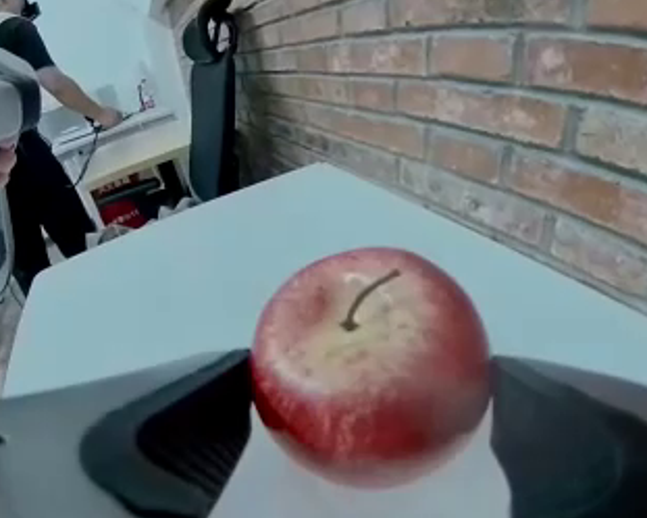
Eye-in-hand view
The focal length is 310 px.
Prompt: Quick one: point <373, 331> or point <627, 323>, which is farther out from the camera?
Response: point <627, 323>

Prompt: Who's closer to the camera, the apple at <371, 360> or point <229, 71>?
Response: the apple at <371, 360>

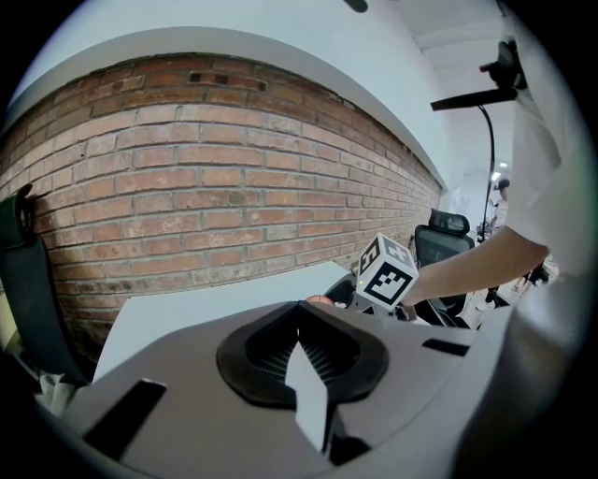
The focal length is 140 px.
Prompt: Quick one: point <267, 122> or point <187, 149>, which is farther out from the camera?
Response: point <267, 122>

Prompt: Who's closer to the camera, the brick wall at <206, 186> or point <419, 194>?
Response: the brick wall at <206, 186>

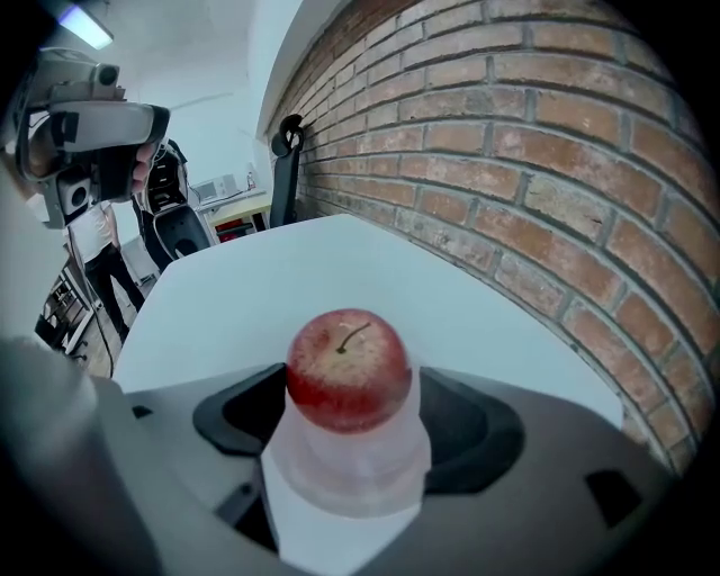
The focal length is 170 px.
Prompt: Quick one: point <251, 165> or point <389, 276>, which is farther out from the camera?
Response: point <251, 165>

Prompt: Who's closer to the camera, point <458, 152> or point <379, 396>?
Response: point <379, 396>

